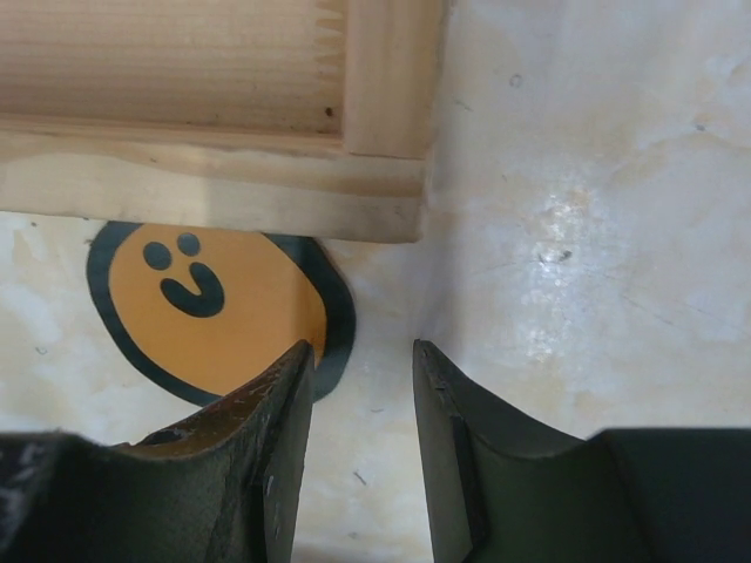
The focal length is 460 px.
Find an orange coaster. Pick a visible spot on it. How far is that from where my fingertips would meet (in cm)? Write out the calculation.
Where the fingertips would meet: pixel (363, 347), depth ≈ 14.9 cm
Orange coaster: pixel (202, 305), depth ≈ 15.3 cm
Ahead = object depth - fingertip depth = 15.3 - 14.9 = 0.4 cm
Right of the fingertips ≈ -5.4 cm
Down from the fingertips ≈ -1.3 cm
Straight-line distance = sqrt(ahead^2 + right^2 + down^2) = sqrt(0.4^2 + (-5.4)^2 + (-1.3)^2) = 5.6 cm
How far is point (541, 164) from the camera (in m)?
0.126
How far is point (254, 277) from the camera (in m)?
0.148
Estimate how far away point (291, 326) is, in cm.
15.3
